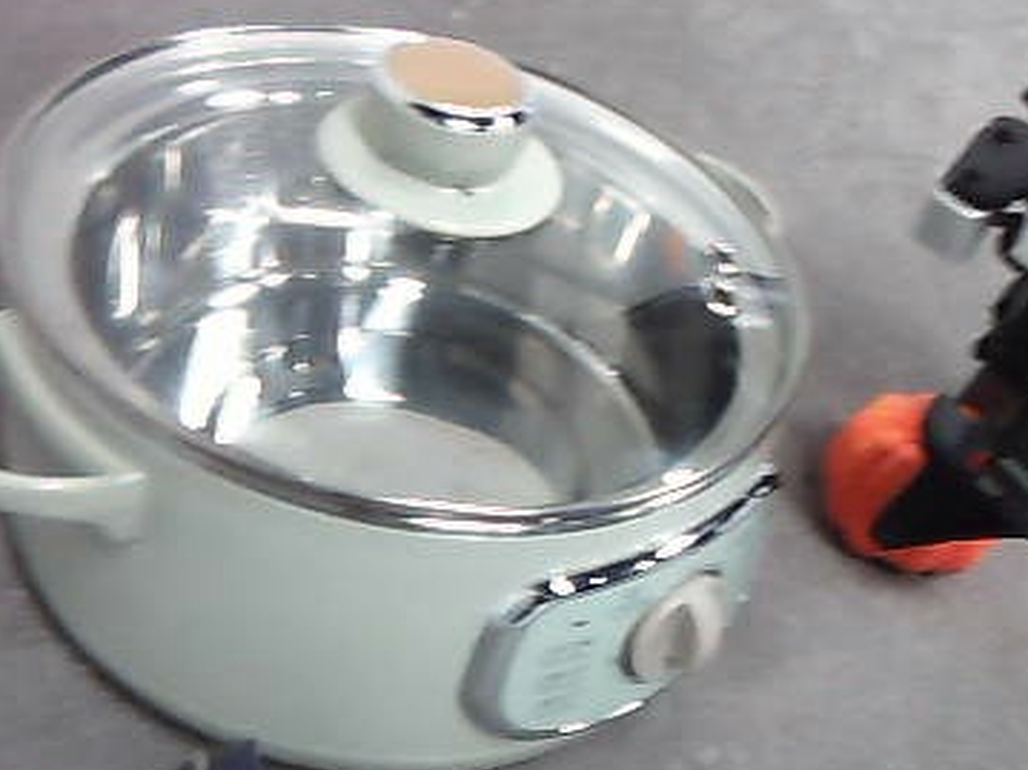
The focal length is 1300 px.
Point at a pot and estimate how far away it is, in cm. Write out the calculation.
Pixel: (284, 631)
Edges: (202, 730), (514, 73)
Size in pixels = sqrt((514 - 202)**2 + (730 - 73)**2) = 727 px
True size ~ 21.8 cm
Depth = focal length * true size / size in pixels = 1300 * 21.8 / 727 = 39.0 cm
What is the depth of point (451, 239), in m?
0.39
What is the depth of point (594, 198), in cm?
48.3
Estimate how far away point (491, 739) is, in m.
0.41
